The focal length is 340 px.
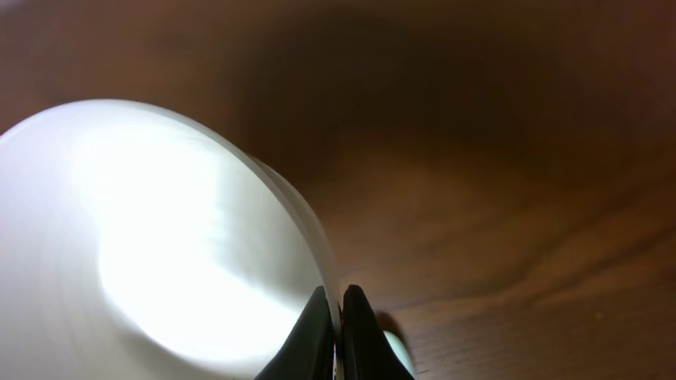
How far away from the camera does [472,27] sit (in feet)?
0.670

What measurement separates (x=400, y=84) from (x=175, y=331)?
0.578ft

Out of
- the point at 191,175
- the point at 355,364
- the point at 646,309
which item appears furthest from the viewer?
the point at 646,309

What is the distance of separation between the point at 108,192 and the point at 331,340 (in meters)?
0.107

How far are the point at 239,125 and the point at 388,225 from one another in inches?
4.66

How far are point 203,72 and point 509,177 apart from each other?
0.210 metres

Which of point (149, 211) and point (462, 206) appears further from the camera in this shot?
point (462, 206)

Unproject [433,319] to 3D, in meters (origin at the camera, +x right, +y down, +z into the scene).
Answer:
(0.059, 0.078, 0.203)

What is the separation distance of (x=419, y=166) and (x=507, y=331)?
108mm

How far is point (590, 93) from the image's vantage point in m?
0.191

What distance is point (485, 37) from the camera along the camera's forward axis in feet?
0.665

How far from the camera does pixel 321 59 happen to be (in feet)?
0.725

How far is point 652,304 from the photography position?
0.182 meters

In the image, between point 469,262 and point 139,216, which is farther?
point 469,262

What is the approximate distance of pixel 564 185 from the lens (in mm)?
192

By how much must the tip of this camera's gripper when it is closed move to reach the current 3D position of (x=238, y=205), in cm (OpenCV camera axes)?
(-3.5, -2.9, 3.1)

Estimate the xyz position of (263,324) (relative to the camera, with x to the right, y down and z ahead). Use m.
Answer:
(-0.026, 0.050, 0.126)

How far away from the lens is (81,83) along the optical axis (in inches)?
10.03

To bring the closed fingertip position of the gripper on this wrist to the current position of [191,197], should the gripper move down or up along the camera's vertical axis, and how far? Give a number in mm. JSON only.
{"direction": "up", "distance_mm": 31}

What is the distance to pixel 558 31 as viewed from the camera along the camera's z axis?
19.5 centimetres

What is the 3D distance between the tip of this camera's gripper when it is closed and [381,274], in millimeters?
120

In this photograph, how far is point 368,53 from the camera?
215 millimetres

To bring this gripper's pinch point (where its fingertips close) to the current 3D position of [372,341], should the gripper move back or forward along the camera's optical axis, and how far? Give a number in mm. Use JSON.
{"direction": "back", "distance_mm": 29}

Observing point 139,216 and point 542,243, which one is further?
point 542,243

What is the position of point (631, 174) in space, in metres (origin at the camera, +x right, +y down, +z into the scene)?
(0.162, -0.008, 0.186)

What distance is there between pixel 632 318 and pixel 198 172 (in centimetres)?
23.1

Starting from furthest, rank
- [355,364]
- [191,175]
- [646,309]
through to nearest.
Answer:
[646,309] → [191,175] → [355,364]
